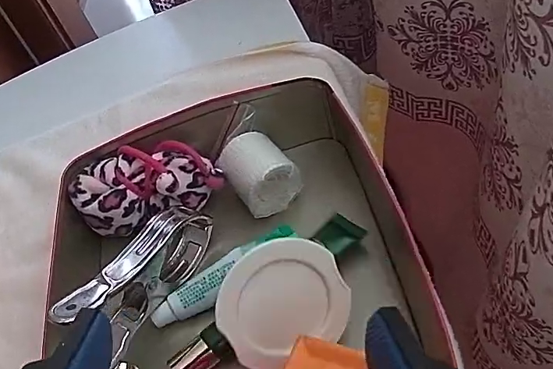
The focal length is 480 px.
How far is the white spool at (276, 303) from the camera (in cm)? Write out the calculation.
Actual size ≈ 6.3 cm
Opposite edges: (222, 333), (338, 270)
Size in pixels = √((338 − 222)² + (333 − 270)²) = 132 px
Depth = focal length × actual size / size in pixels = 480 × 6.3 / 132 = 22.9 cm
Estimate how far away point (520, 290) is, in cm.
26.2
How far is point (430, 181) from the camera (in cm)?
63.8
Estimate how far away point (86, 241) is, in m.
0.30
